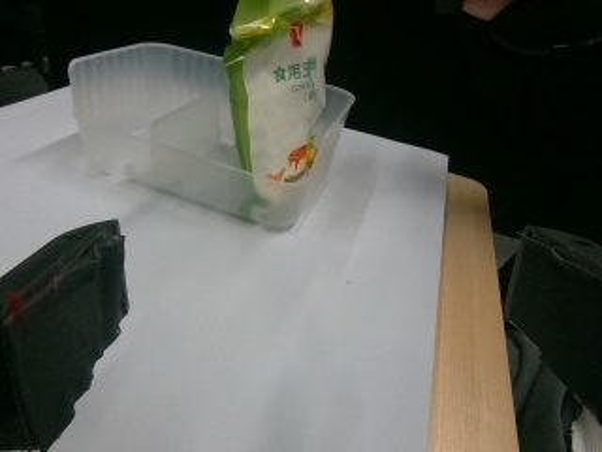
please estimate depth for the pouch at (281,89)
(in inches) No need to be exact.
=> Maybe 12 in.
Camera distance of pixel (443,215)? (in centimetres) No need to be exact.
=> 42 cm or so.
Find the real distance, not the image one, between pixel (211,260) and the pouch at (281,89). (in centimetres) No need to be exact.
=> It's about 14 cm.
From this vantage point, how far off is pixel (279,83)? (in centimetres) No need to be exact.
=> The depth is 31 cm.
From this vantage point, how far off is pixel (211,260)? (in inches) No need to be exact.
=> I'd estimate 12 in.
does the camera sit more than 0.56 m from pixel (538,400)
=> no
